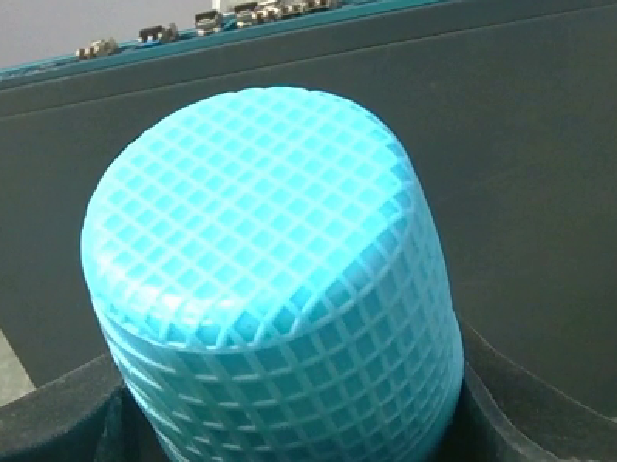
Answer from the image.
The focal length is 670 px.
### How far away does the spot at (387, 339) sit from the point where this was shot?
Looks like 0.066 m.

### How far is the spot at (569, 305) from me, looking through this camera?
Approximately 0.392 m.

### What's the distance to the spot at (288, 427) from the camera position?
The depth is 0.069 m.

